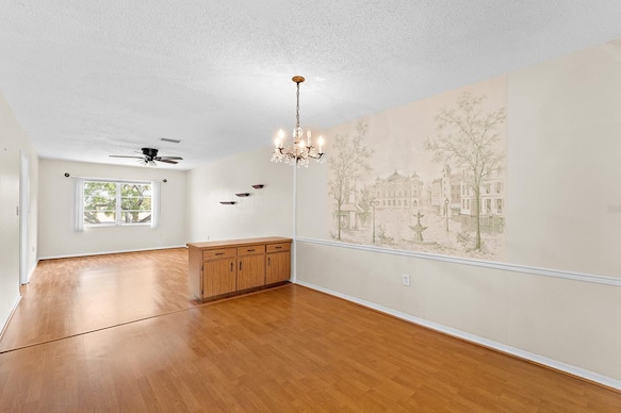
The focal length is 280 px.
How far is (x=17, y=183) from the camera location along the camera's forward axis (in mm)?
3678

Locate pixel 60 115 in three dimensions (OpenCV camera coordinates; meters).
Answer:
(-3.33, -1.21, 3.72)

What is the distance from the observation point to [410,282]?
3361 millimetres

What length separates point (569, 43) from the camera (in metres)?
2.20

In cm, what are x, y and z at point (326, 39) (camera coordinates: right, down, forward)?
(11, -121, 208)

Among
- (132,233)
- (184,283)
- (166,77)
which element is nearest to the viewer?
(166,77)

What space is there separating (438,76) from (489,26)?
2.40 ft

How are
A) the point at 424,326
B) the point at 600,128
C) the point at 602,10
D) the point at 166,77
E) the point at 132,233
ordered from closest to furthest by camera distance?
the point at 602,10 < the point at 600,128 < the point at 166,77 < the point at 424,326 < the point at 132,233

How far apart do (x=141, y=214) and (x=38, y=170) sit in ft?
8.22

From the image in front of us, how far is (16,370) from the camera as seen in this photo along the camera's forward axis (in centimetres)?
223

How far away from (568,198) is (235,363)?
3.07 metres

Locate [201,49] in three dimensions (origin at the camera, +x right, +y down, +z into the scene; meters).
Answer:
(-0.85, -1.22, 2.20)

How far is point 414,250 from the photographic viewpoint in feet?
11.0

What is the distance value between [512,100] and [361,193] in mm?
1896

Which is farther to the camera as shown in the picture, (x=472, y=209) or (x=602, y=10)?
(x=472, y=209)

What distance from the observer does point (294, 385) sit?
7.00 ft

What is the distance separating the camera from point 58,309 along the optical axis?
11.8ft

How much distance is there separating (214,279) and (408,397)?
293cm

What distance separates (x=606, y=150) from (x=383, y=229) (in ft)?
6.84

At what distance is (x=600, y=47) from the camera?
7.33 ft

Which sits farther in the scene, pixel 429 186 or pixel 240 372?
pixel 429 186

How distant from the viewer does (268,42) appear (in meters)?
2.11

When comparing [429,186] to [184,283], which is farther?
[184,283]
